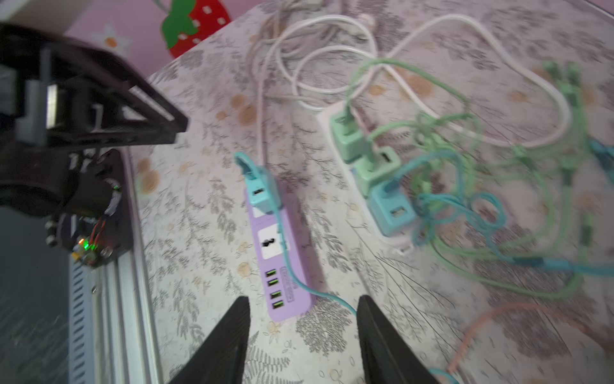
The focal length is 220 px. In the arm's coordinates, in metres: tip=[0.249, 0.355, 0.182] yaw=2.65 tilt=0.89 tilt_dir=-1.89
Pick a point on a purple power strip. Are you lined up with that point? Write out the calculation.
Purple power strip: at (288, 299)
Spot straight below the gripper: (334, 297)
Error right in the image ≈ -0.046 m
Error up in the image ≈ -0.002 m
Image right, in the arm's axes = (cos(yaw), sin(yaw)) = (cos(2.65), sin(2.65)) = (-0.882, 0.472)
Image up, in the arm's axes = (-sin(yaw), cos(yaw)) = (-0.472, -0.882)
Move = error right * image right + error up * image up = -0.046 * (-0.882, 0.472) + (-0.002) * (-0.472, -0.882) = (0.042, -0.020) m
Target = tip + move = (0.249, 0.355) + (0.042, -0.020) = (0.291, 0.335) m
Length of the move = sqrt(0.042^2 + (-0.020)^2) = 0.047 m
Lined up (within 0.02 m)? 0.047 >= 0.02, so no
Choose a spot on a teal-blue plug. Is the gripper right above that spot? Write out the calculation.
Teal-blue plug: at (261, 183)
Spot straight below the gripper: (334, 297)
Error right in the image ≈ -0.068 m
Error up in the image ≈ 0.105 m
Image right, in the arm's axes = (cos(yaw), sin(yaw)) = (cos(2.65), sin(2.65)) = (-0.882, 0.472)
Image up, in the arm's axes = (-sin(yaw), cos(yaw)) = (-0.472, -0.882)
Move = error right * image right + error up * image up = -0.068 * (-0.882, 0.472) + 0.105 * (-0.472, -0.882) = (0.010, -0.125) m
Target = tip + move = (0.249, 0.355) + (0.010, -0.125) = (0.259, 0.230) m
Length of the move = sqrt(0.010^2 + (-0.125)^2) = 0.125 m
Lined up (within 0.02 m)? 0.125 >= 0.02, so no
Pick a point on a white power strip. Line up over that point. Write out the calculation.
White power strip: at (399, 242)
Spot straight below the gripper: (334, 297)
Error right in the image ≈ 0.074 m
Error up in the image ≈ 0.051 m
Image right, in the arm's axes = (cos(yaw), sin(yaw)) = (cos(2.65), sin(2.65)) = (-0.882, 0.472)
Image up, in the arm's axes = (-sin(yaw), cos(yaw)) = (-0.472, -0.882)
Move = error right * image right + error up * image up = 0.074 * (-0.882, 0.472) + 0.051 * (-0.472, -0.882) = (-0.089, -0.010) m
Target = tip + move = (0.249, 0.355) + (-0.089, -0.010) = (0.160, 0.345) m
Length of the move = sqrt((-0.089)^2 + (-0.010)^2) = 0.090 m
Lined up before the move (within 0.02 m)? 0.090 >= 0.02, so no
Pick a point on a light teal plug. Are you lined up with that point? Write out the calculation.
Light teal plug: at (372, 172)
Spot straight below the gripper: (334, 297)
Error right in the image ≈ 0.048 m
Error up in the image ≈ 0.104 m
Image right, in the arm's axes = (cos(yaw), sin(yaw)) = (cos(2.65), sin(2.65)) = (-0.882, 0.472)
Image up, in the arm's axes = (-sin(yaw), cos(yaw)) = (-0.472, -0.882)
Move = error right * image right + error up * image up = 0.048 * (-0.882, 0.472) + 0.104 * (-0.472, -0.882) = (-0.091, -0.069) m
Target = tip + move = (0.249, 0.355) + (-0.091, -0.069) = (0.158, 0.286) m
Length of the move = sqrt((-0.091)^2 + (-0.069)^2) = 0.114 m
Lined up (within 0.02 m)? 0.114 >= 0.02, so no
